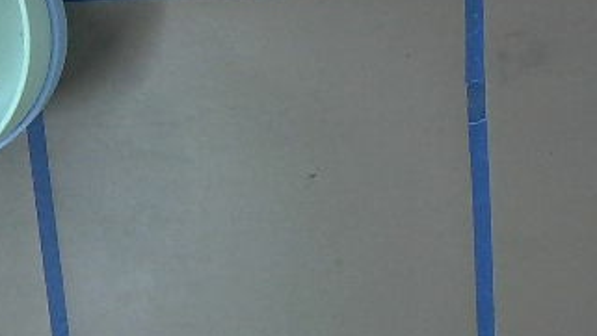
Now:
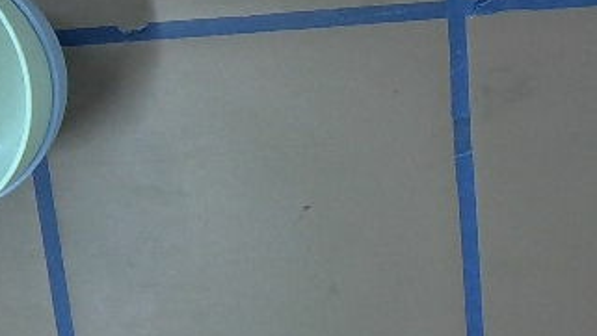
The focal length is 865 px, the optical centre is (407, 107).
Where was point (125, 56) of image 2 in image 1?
[128, 13]
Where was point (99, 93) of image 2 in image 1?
[100, 52]
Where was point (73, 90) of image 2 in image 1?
[72, 48]
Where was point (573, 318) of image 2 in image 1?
[588, 297]
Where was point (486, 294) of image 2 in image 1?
[498, 270]
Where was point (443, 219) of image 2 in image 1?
[455, 191]
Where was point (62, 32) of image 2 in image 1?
out of view
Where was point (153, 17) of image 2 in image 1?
out of view
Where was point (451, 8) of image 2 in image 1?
out of view
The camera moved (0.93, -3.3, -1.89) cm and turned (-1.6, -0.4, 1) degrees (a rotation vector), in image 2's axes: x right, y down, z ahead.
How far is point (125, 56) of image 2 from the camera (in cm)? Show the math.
Same point in image 1: (128, 13)
Lens distortion: small
Corrected for the turn = (128, 13) rotated by (1.6, 0.4, -1) degrees = (132, -6)
Parallax in y = -6 - 56 = -62 px
Pixels from centre = -6 - 107 = -113 px
Depth = (focal length * move down - pixels from centre * move ahead) / parallax = (865 * (-3.3) - (-113) * (-1.89)) / (-62) = (-2854.5 - 213.57) / (-62) = -3068.07 / (-62) = 49.5 cm
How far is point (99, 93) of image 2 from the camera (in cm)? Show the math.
Same point in image 1: (100, 52)
Lens distortion: small
Corrected for the turn = (100, 52) rotated by (1.6, 0.4, -1) degrees = (105, 33)
Parallax in y = 33 - 93 = -60 px
Pixels from centre = 33 - 107 = -74 px
Depth = (focal length * move down - pixels from centre * move ahead) / parallax = (865 * (-3.3) - (-74) * (-1.89)) / (-60) = (-2854.5 - 139.86) / (-60) = -2994.36 / (-60) = 49.9 cm
